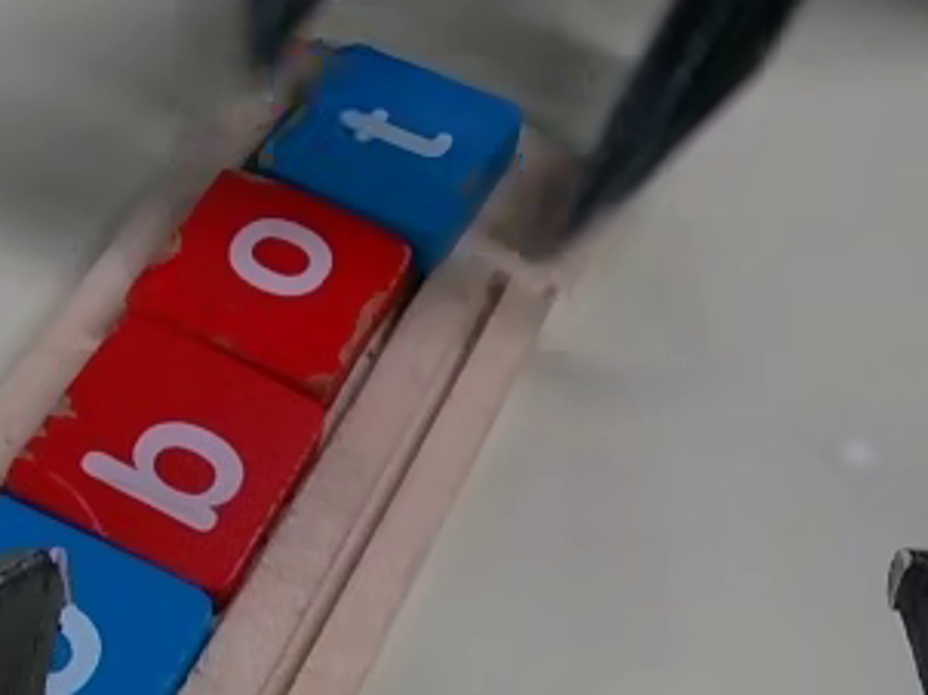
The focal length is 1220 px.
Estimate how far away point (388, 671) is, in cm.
14.9
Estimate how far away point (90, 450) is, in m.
0.152
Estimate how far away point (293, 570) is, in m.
0.151
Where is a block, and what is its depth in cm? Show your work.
Position in the image: (271, 275)
Edge pixels: (178, 230), (377, 327)
Apparent size = √((377 - 178)² + (327 - 230)²) = 221 px
Physical size ≈ 3.1 cm
Depth = focal length · physical size / apparent size = 1220 · 3.1 / 221 = 17.1 cm
